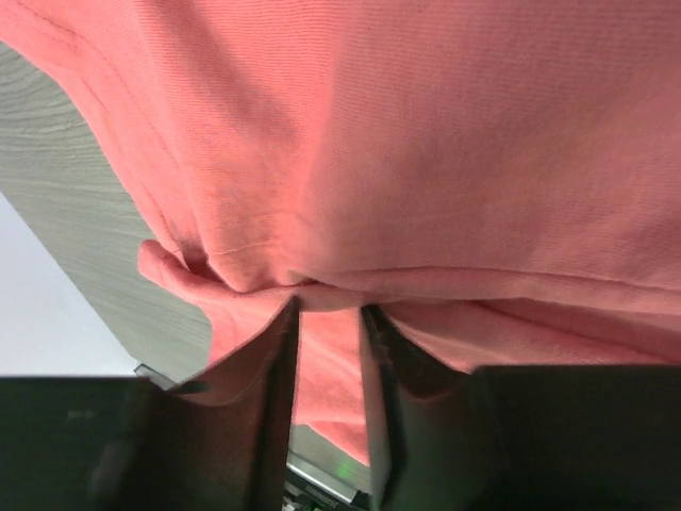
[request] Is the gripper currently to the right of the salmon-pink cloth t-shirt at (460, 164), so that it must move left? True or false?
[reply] False
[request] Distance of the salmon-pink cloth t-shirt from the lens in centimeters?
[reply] Around 9.5 cm
